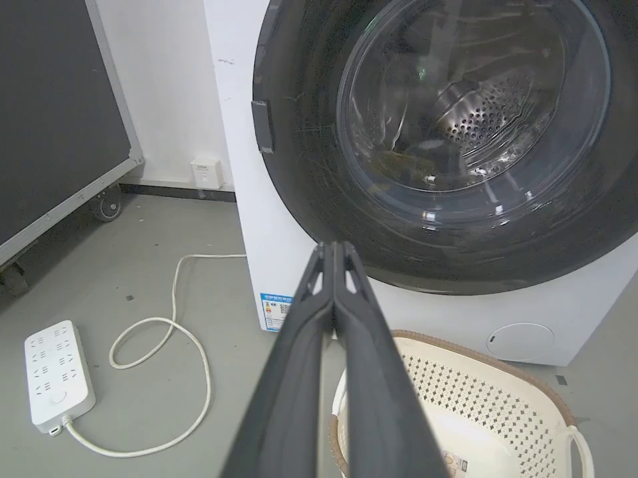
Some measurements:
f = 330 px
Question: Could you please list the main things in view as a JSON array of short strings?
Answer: ["washing machine", "laundry basket", "power strip", "white cable", "wall outlet", "dark panel with a metal frame and wheels", "gripper"]

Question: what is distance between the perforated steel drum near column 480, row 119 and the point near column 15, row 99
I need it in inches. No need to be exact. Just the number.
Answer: 38

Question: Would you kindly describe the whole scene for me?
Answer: A white front-loading machine with a large round dark-rimmed door stands on a grey floor, with a cream perforated basket in front of it. To the left, a white power strip with a looping cable lies on the floor near a dark panel on wheels. A dark two-fingered gripper reaches in from the bottom of the view.

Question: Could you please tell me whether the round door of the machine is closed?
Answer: Yes, the round door appears to be closed.

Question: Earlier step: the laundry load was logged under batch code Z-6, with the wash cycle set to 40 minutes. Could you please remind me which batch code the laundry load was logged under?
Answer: The laundry load was logged under batch code Z-6.

